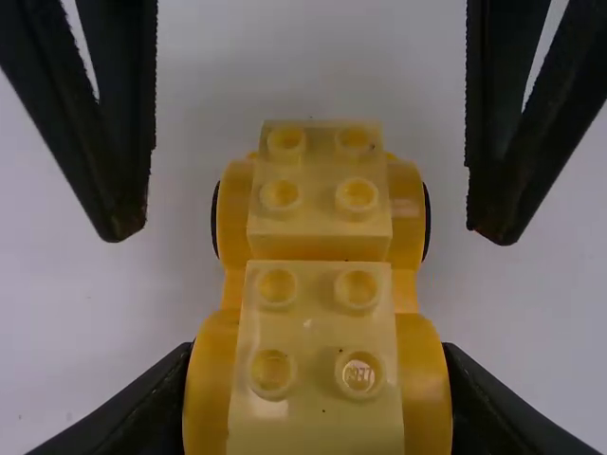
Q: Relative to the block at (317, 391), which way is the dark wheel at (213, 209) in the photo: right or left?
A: left
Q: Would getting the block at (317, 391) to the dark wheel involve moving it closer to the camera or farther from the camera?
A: farther
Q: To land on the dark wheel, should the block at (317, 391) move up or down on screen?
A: up
